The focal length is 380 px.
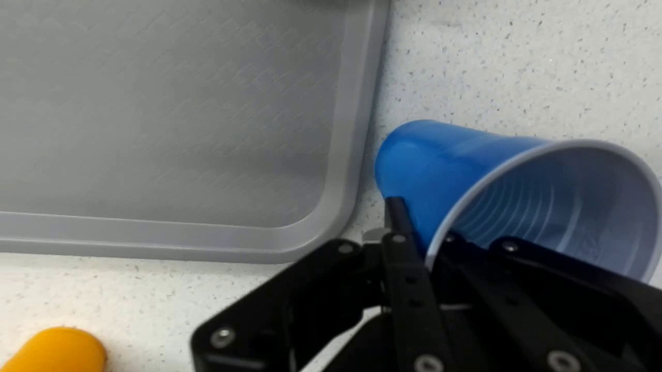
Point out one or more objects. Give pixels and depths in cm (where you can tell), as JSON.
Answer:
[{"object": "blue cup", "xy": [440, 160]}, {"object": "tray", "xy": [181, 129], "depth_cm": 23.3}]

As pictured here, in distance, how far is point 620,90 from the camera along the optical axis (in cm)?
25.4

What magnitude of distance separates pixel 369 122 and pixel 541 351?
18.9cm

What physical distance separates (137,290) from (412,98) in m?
0.241

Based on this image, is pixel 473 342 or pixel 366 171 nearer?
pixel 473 342

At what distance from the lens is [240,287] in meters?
0.289

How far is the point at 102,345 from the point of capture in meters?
0.297

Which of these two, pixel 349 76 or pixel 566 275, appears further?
pixel 349 76

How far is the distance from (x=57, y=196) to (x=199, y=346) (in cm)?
22.1

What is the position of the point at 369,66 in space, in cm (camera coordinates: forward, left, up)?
(21.6, -2.0, 6.6)

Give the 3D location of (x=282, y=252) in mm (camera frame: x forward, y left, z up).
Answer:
(266, 37, -50)

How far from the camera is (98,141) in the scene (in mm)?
231

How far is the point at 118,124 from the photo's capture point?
228 millimetres

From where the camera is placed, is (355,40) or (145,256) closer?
(355,40)

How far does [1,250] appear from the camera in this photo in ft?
0.785

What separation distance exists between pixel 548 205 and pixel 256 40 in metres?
0.177

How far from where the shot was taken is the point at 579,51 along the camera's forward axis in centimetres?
24.1

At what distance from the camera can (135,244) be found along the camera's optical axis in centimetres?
24.8
